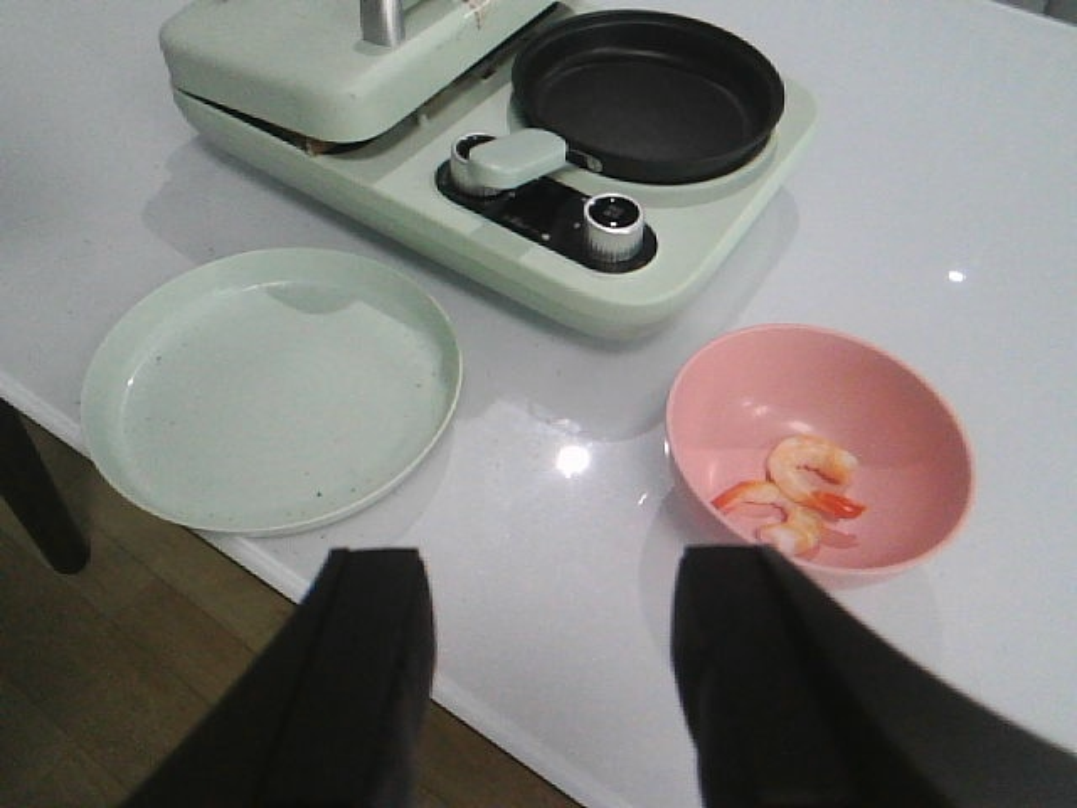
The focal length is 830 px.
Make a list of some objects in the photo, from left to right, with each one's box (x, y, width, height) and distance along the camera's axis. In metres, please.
- light green plate: [81, 249, 380, 286], 0.437 m
- black frying pan: [513, 10, 271, 173], 0.541 m
- pink bowl: [666, 325, 307, 249], 0.418 m
- shrimp: [712, 480, 113, 76], 0.386 m
- shrimp: [766, 434, 99, 84], 0.412 m

